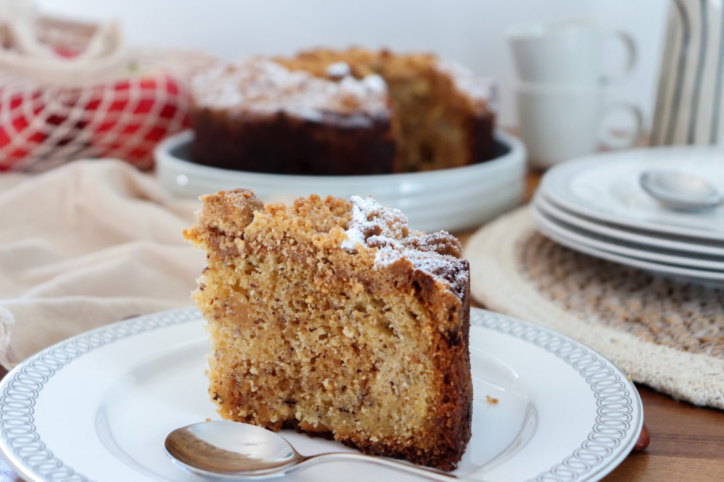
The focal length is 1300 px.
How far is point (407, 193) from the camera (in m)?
0.694
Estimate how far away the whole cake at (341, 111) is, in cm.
73.8
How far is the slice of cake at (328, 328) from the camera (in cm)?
48.7
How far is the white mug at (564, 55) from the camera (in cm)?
82.5
